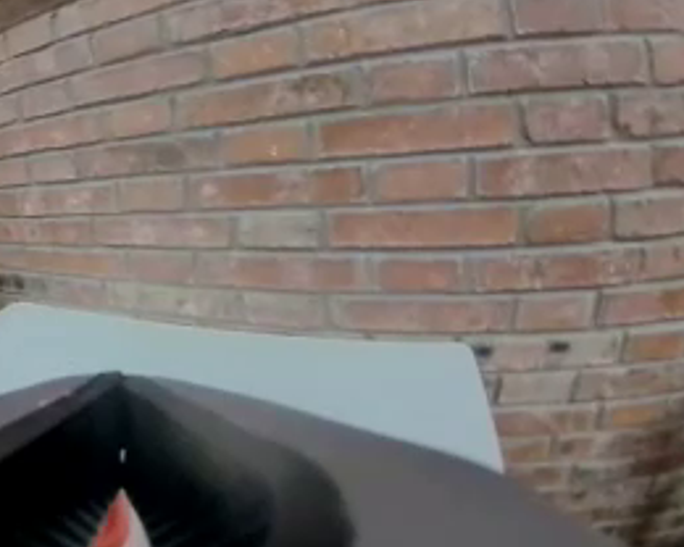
Operator: distance camera point (224, 369)
A. 101.6 centimetres B. 50.7 centimetres C. 35.8 centimetres D. 71.8 centimetres
Robot: B
Operator: What's the camera's distance to point (88, 235)?
A. 53.5 centimetres B. 35.8 centimetres
Robot: A
Operator: Estimate the distance that separates point (88, 235) and point (272, 177).
A. 54.5 centimetres B. 93.5 centimetres C. 18.5 centimetres D. 31.8 centimetres
Robot: D
Operator: Determine the distance from point (224, 369) to point (259, 361).
A. 1.2 centimetres B. 2.4 centimetres C. 4.6 centimetres D. 8.8 centimetres
Robot: C
Operator: Depth to point (164, 135), please.
A. 157.0 centimetres B. 46.9 centimetres C. 25.7 centimetres D. 85.8 centimetres
Robot: B
